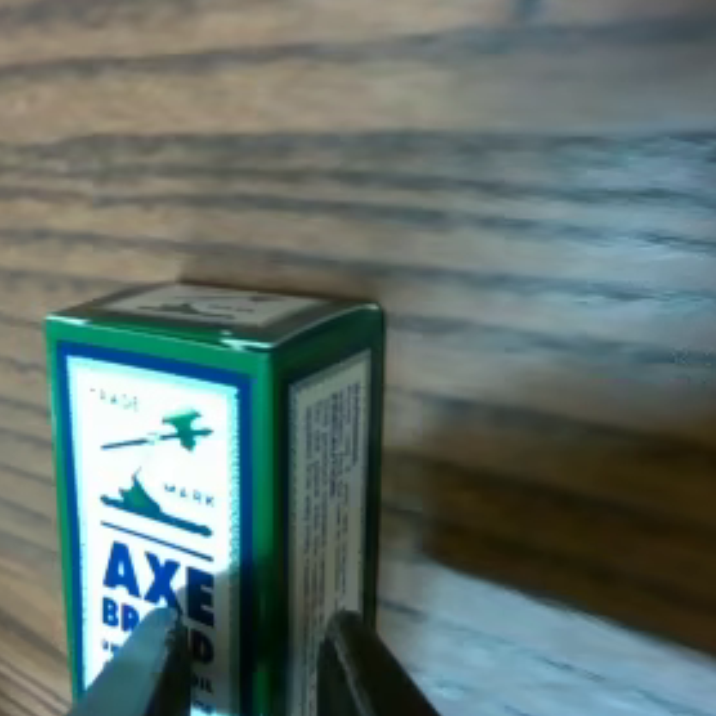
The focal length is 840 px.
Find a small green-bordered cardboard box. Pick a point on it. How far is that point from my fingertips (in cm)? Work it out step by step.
Where the fingertips would meet: at (248, 656), depth ≈ 9.5 cm
Small green-bordered cardboard box: at (215, 379), depth ≈ 8.5 cm
Forward = object depth - fingertip depth = 8.5 - 9.5 = -1.0 cm
Right of the fingertips ≈ -0.3 cm
Down from the fingertips ≈ -3.2 cm
Distance = sqrt(forward^2 + right^2 + down^2) = sqrt((-1.0)^2 + (-0.3)^2 + (-3.2)^2) = 3.4 cm
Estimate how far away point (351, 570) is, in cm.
10.3
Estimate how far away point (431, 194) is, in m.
0.096
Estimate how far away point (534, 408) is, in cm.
9.5
